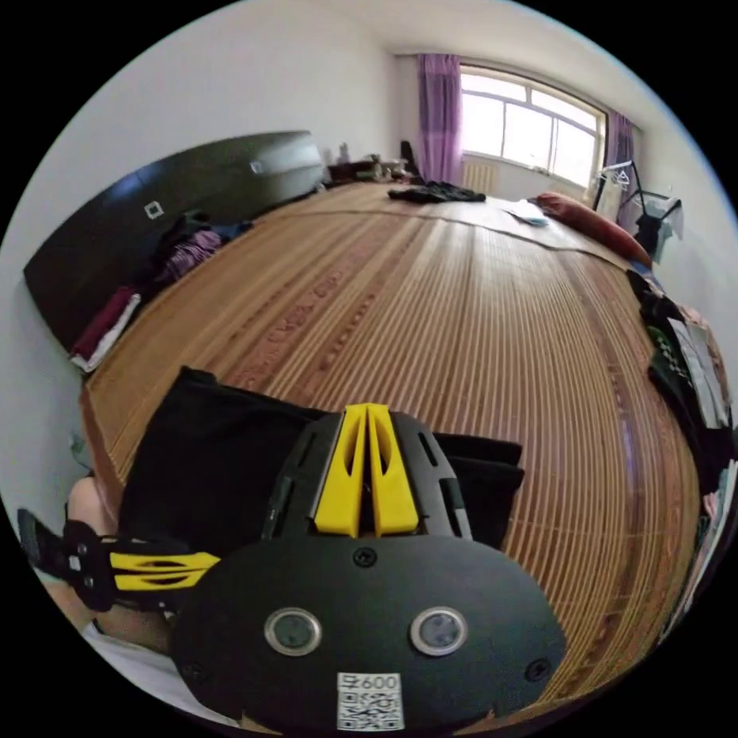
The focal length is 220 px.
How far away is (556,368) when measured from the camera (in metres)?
0.290

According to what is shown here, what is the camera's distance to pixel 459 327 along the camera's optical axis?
359 mm

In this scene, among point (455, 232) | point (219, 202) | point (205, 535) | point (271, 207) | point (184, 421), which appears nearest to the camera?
point (205, 535)

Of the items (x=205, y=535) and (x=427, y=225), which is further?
(x=427, y=225)

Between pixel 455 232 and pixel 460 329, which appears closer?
pixel 460 329

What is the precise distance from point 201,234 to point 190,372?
0.875 meters

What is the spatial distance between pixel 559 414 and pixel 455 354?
180 millimetres

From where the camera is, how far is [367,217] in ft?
2.559

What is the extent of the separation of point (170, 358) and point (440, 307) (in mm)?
579

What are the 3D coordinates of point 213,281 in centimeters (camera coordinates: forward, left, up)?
(57.9, 48.9, 28.4)

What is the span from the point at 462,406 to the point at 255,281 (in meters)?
0.570

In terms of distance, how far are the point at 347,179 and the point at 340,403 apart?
2.503m

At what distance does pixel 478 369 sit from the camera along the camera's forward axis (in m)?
0.301

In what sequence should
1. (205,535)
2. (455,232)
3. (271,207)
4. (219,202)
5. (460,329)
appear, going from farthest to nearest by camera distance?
(271,207)
(219,202)
(455,232)
(460,329)
(205,535)

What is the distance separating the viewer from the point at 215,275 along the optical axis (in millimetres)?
605

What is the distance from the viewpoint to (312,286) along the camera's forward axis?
472 mm

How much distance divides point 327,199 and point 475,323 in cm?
136.0

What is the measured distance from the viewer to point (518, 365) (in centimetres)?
30.0

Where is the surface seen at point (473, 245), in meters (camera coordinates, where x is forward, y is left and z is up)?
(0.574, -0.312, 0.372)

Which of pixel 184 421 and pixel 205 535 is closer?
pixel 205 535

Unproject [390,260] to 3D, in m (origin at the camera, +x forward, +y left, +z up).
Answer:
(0.520, -0.053, 0.269)

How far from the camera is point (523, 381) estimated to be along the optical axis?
0.923ft

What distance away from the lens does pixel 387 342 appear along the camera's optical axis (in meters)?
0.346
